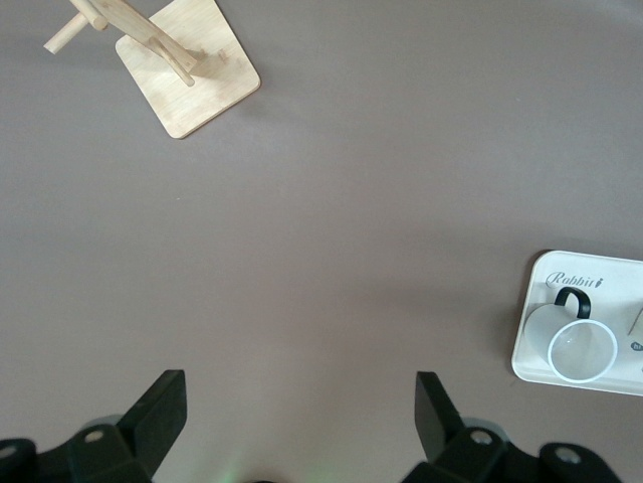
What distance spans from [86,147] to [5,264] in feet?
0.804

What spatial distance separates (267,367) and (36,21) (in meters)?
0.635

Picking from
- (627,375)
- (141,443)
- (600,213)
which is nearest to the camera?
(141,443)

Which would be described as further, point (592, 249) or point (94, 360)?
point (94, 360)

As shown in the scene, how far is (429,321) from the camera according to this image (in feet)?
2.073

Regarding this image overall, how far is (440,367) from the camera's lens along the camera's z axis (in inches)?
25.40

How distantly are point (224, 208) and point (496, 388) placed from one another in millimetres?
537

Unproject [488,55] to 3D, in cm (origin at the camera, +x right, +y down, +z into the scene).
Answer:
(23.6, -27.3, 55.7)

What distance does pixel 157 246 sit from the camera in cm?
62.5

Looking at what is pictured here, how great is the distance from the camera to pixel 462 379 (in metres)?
0.648

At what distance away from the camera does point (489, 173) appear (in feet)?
1.925

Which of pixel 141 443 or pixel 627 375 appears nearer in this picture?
pixel 141 443

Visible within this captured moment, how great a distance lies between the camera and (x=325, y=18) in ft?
1.825

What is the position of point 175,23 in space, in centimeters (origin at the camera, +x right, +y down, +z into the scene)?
(-21.6, -32.1, 55.9)

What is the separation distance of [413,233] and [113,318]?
0.515 metres

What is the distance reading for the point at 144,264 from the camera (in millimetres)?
631

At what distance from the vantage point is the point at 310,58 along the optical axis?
567 millimetres

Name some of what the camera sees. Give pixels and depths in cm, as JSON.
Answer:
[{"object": "cup", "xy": [580, 347], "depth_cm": 59.0}, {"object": "tray", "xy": [559, 283], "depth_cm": 61.1}]
